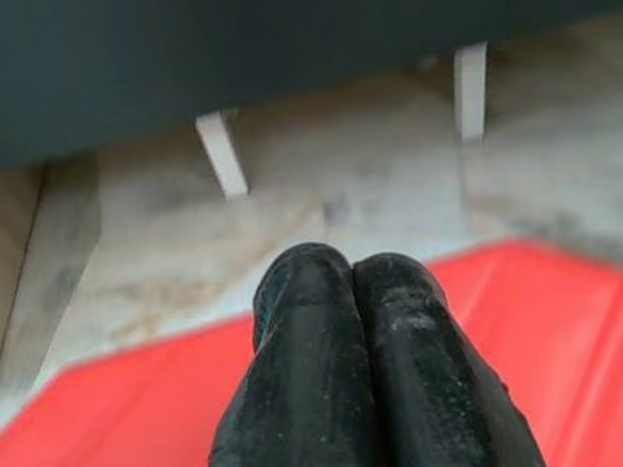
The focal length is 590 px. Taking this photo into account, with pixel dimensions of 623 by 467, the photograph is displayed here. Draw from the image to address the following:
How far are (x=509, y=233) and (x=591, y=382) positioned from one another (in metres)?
0.644

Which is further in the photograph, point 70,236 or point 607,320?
point 70,236

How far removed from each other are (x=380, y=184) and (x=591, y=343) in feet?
2.415

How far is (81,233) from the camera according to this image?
98.8 cm

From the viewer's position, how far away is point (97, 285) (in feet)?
2.944

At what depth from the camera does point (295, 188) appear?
3.138 ft

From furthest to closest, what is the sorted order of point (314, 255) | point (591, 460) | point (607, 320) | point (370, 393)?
point (607, 320) > point (591, 460) > point (314, 255) > point (370, 393)

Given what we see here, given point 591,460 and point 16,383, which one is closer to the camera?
point 591,460

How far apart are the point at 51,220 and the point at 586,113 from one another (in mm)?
920

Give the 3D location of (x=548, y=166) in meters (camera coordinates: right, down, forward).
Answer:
(0.357, -0.101, 0.868)

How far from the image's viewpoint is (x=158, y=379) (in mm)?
216

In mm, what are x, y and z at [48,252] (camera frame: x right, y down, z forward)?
(-432, 31, 971)

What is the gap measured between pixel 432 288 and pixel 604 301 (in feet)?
0.505

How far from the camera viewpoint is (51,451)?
20.4cm

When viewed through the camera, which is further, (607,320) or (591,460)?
(607,320)

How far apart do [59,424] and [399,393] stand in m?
0.189

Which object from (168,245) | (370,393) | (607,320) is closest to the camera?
(370,393)

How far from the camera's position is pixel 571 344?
0.196m

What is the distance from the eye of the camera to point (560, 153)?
88.1 cm

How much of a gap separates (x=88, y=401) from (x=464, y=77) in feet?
2.553

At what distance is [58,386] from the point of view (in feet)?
0.743

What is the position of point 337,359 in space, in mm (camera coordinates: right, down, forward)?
(3, 14, 62)

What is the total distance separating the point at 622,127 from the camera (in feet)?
2.924
